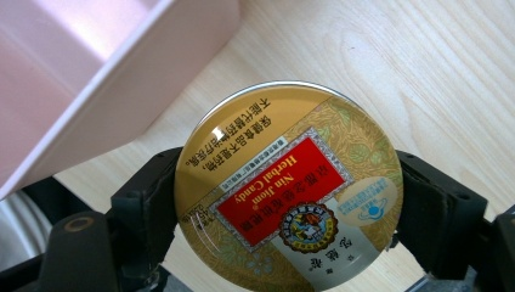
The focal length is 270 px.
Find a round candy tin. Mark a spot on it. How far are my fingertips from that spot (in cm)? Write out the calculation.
Where the fingertips would meet: pixel (277, 161), depth ≈ 11.2 cm
Round candy tin: pixel (288, 177), depth ≈ 6.8 cm
Forward = object depth − fingertip depth = 6.8 − 11.2 = -4.4 cm
Right of the fingertips ≈ -0.1 cm
Down from the fingertips ≈ 0.2 cm
Distance = √(forward² + right² + down²) = √((-4.4)² + (-0.1)² + 0.2²) = 4.4 cm
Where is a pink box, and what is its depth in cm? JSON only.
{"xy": [117, 69], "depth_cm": 9.2}
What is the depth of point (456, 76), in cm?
21.0
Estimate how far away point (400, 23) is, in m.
0.203
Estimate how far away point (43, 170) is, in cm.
10.8
